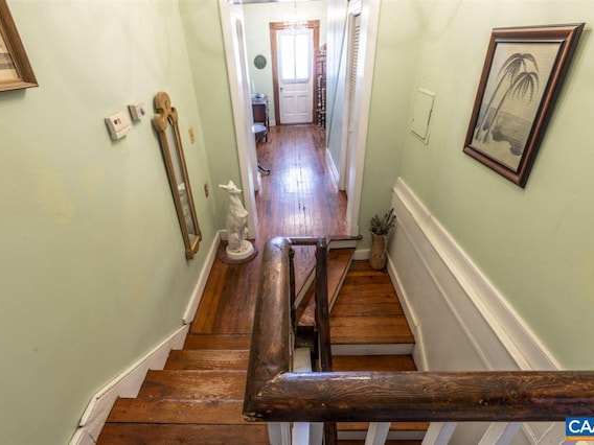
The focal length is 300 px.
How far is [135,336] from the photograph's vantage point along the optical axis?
1494 millimetres

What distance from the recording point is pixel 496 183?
4.61ft

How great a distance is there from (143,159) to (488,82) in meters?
1.75

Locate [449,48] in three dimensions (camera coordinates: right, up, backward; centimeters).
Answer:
(88, 101, -178)

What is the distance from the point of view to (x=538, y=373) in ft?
1.62

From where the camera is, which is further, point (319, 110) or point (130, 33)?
point (319, 110)

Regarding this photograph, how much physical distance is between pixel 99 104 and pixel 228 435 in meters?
1.42

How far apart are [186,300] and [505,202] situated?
6.73ft

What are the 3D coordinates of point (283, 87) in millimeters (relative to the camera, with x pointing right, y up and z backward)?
(-313, 3155, -7056)

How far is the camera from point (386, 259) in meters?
2.85

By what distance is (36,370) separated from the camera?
2.96 ft

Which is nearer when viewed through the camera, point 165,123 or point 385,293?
point 165,123

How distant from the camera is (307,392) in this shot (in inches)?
18.9

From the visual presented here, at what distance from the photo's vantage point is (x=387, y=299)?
258 cm

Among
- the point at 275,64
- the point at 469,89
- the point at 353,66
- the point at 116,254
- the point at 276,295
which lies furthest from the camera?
the point at 275,64

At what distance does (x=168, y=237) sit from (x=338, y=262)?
1.51 metres

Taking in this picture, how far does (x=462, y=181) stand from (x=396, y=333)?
1230 mm

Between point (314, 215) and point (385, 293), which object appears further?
point (314, 215)

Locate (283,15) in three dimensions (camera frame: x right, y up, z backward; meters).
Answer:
(-0.28, 4.33, -6.32)

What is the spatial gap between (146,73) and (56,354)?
1.43 m

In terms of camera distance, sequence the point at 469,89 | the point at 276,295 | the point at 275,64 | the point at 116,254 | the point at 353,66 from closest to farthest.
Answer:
the point at 276,295 → the point at 116,254 → the point at 469,89 → the point at 353,66 → the point at 275,64

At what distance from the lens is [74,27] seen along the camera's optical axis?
3.57 ft

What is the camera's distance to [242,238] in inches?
115
